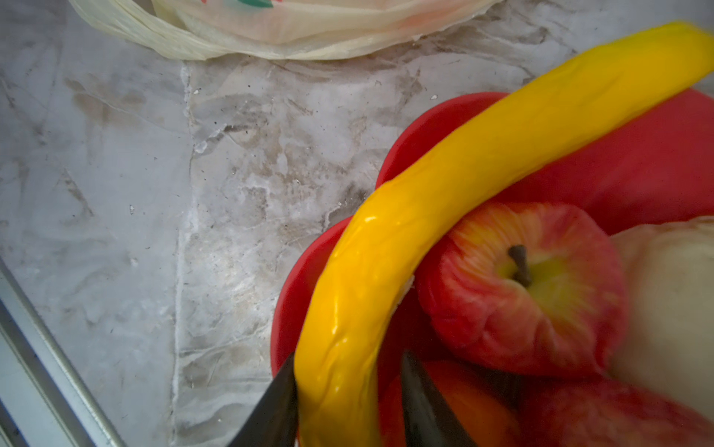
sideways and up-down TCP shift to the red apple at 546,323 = Right 6.0cm, then up 2.7cm.
